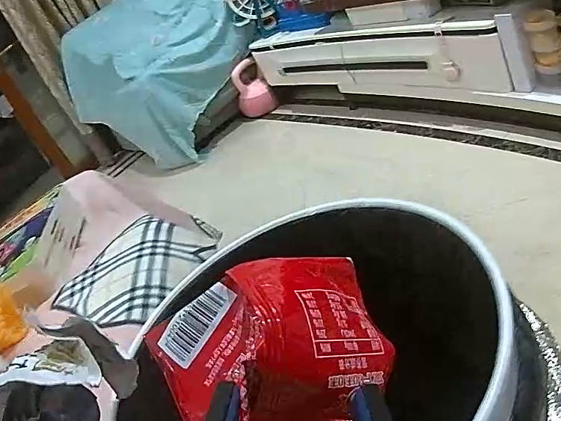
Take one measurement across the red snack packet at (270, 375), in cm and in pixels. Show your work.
Real span ≈ 6.7 cm
Endpoints: (183, 418), (375, 325)
Apparent span = sqrt((375 - 183)^2 + (418 - 325)^2) = 213 px
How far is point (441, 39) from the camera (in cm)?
106.8
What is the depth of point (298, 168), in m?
1.483
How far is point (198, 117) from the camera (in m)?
1.838
